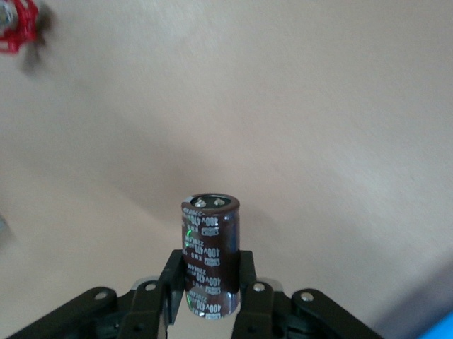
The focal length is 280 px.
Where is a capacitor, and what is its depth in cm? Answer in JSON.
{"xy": [211, 258], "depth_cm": 13.8}
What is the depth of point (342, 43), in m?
0.191
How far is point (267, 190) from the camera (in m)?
0.216
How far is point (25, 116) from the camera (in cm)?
21.5
